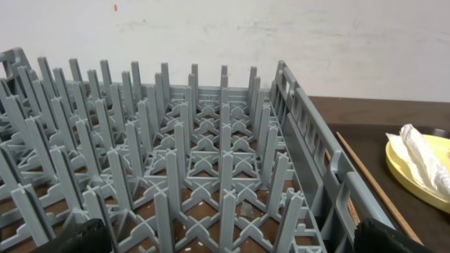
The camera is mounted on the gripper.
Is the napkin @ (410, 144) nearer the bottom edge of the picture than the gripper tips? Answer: No.
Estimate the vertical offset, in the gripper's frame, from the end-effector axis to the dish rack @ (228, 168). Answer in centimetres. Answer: Down: 6.7 cm.
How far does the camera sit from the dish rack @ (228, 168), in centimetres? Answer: About 25.8 cm.
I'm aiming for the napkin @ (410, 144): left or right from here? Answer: Right.
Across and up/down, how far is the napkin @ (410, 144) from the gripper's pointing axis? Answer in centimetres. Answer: Right: 27.4 cm / down: 11.0 cm.
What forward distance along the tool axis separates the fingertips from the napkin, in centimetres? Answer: About 28.5 cm.
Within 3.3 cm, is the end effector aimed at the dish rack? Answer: No.
